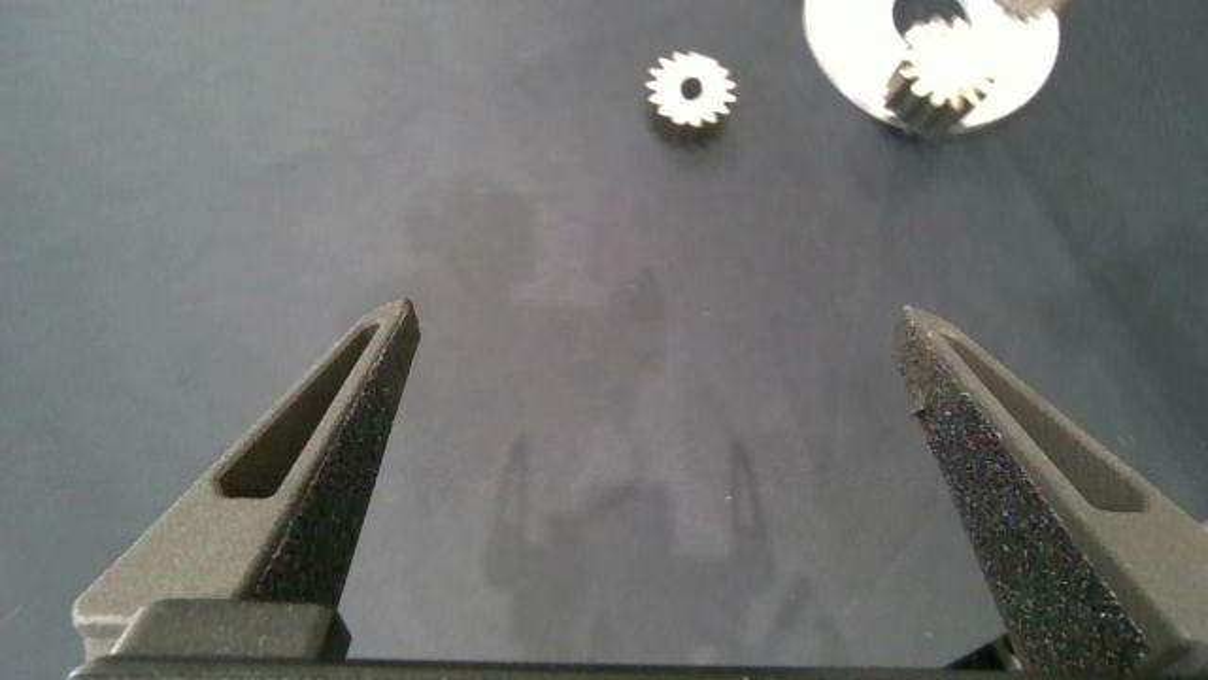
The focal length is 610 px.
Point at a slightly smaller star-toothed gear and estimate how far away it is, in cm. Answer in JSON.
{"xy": [689, 85], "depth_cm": 31.2}
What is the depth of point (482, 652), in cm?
27.8
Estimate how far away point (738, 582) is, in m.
0.286
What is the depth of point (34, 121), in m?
0.326
